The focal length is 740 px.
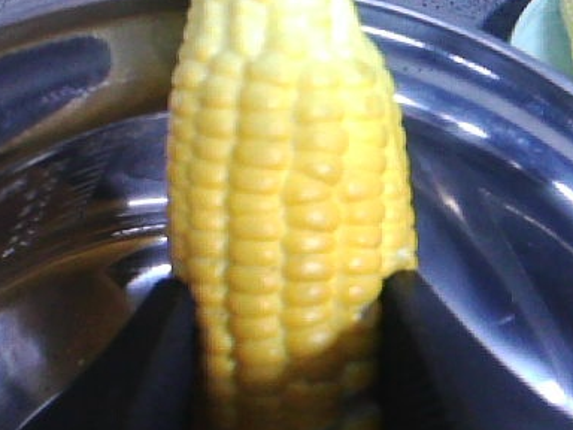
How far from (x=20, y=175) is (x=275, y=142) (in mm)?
51

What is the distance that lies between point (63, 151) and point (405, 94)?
74 mm

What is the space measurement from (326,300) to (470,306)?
0.306ft

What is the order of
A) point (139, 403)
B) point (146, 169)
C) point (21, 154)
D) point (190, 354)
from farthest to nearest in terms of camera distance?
point (146, 169)
point (21, 154)
point (190, 354)
point (139, 403)

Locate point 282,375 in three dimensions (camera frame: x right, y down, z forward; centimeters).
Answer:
(0.0, 2.1, 10.0)

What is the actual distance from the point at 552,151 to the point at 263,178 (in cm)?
8.3

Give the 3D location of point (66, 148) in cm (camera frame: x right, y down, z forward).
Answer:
(-4.0, -1.2, 13.6)

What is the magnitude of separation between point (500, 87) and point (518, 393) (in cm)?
9.5

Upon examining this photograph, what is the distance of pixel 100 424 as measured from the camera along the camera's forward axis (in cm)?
7.9

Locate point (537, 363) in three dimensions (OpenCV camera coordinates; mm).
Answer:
(61, 35, 186)

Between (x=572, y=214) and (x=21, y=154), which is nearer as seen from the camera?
(x=21, y=154)

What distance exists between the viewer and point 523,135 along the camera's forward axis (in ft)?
0.55

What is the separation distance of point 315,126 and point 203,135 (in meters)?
0.02

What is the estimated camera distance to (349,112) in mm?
113

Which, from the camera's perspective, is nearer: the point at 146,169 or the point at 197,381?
the point at 197,381

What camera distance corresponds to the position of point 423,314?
10.2 centimetres

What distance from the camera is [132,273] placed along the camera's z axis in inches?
7.34

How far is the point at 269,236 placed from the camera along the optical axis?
0.372 feet

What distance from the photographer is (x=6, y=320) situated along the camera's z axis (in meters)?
0.17

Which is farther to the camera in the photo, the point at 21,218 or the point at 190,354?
the point at 21,218

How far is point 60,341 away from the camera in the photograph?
0.18m

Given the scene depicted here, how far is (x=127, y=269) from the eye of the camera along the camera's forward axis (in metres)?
0.18

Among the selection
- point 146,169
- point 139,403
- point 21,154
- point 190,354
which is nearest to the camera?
point 139,403
